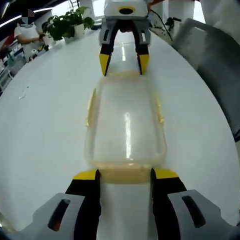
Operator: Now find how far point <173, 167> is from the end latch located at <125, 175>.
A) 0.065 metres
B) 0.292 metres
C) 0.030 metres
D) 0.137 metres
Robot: A
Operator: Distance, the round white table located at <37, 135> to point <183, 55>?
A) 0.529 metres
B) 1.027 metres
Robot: A
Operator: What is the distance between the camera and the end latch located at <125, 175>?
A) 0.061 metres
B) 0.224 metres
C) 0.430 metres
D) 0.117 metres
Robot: D
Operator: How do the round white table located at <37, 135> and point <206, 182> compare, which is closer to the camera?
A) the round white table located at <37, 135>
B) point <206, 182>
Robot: B
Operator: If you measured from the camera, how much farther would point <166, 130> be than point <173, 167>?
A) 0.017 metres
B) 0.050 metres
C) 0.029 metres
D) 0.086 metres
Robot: C
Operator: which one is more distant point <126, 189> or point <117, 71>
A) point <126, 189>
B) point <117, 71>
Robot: B
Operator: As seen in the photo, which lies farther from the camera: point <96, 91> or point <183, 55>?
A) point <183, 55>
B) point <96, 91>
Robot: A
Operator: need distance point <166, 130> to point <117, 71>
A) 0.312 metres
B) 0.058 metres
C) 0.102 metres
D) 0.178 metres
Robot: D
